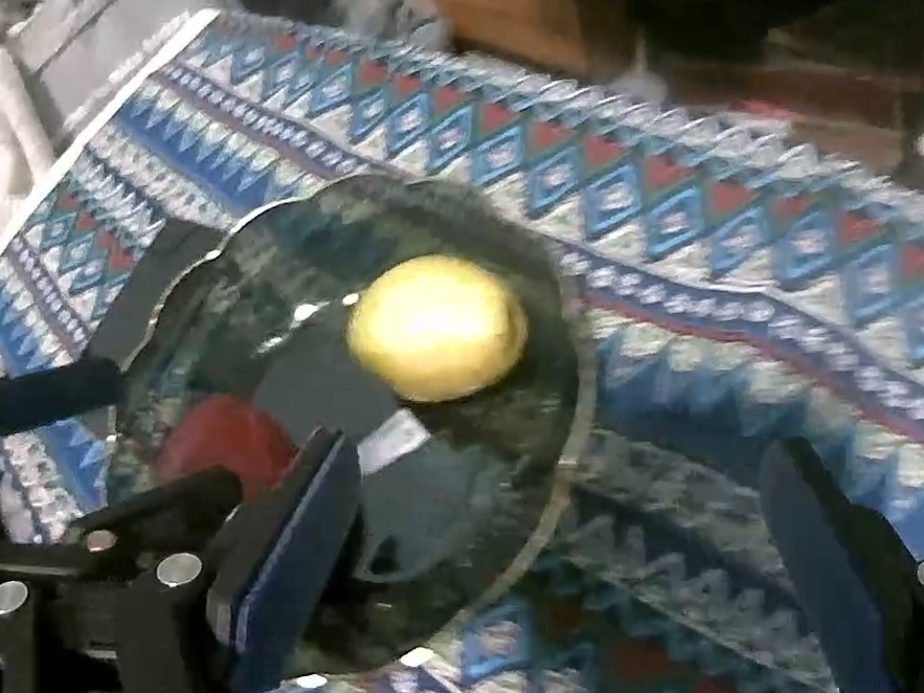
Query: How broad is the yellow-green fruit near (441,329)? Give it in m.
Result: 0.066 m
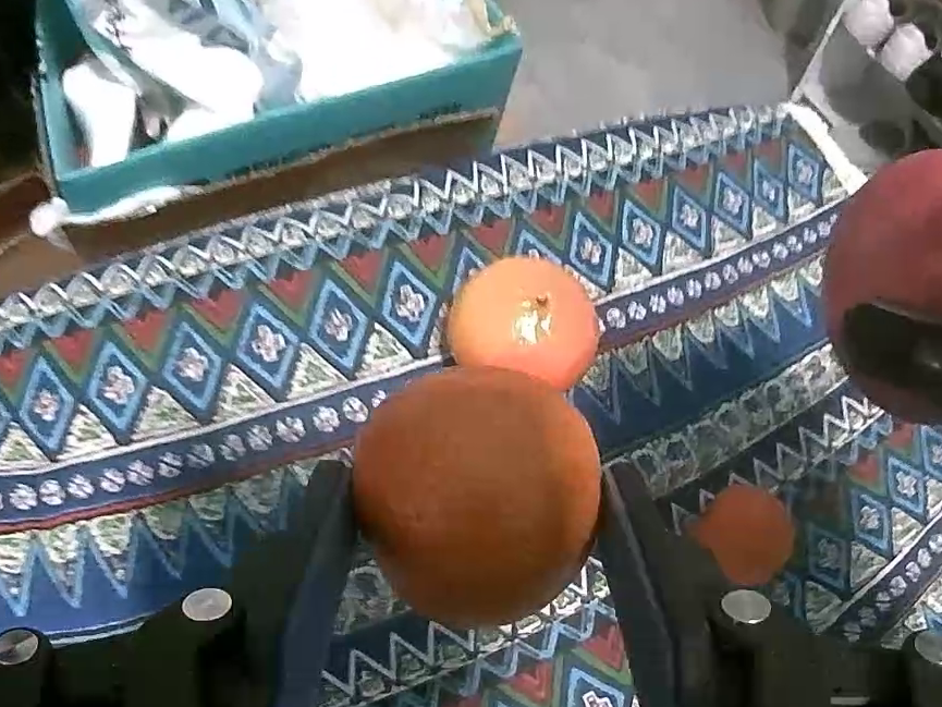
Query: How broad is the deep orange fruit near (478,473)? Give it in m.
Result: 0.040 m
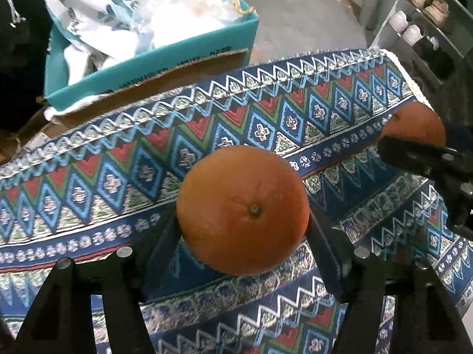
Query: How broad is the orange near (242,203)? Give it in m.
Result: 0.059 m
